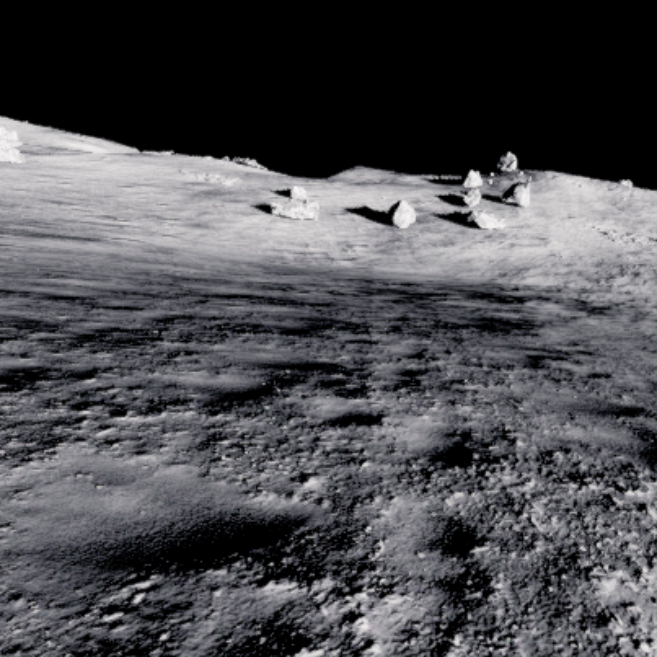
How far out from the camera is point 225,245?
32.9m

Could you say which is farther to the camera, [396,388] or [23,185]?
[23,185]

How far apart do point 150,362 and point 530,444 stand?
4.14 meters

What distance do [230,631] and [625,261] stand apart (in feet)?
147

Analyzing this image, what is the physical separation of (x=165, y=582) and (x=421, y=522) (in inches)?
60.8

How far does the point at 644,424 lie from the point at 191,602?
577 cm

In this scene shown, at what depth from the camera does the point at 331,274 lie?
25017 millimetres

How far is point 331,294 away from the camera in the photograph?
53.0 ft

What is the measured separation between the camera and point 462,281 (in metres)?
29.8

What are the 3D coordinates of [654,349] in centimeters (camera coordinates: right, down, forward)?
(832, 56, 1285)

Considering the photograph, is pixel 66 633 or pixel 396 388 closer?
pixel 66 633

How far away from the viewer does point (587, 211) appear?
196ft

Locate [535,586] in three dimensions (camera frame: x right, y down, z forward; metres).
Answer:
(1.11, 1.38, 2.63)

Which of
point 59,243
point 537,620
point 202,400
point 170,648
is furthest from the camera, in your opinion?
point 59,243

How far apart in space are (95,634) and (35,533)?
2.70 ft

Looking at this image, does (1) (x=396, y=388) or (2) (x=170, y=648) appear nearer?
(2) (x=170, y=648)

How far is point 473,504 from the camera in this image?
3.46 meters

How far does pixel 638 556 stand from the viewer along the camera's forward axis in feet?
9.98

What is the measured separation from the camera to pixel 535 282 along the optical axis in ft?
104

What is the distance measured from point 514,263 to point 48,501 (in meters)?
37.5

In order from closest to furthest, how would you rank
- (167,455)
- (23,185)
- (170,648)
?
(170,648)
(167,455)
(23,185)

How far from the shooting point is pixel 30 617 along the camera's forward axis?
2.06m

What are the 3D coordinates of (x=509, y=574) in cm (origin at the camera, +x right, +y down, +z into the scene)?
(99, 135, 271)
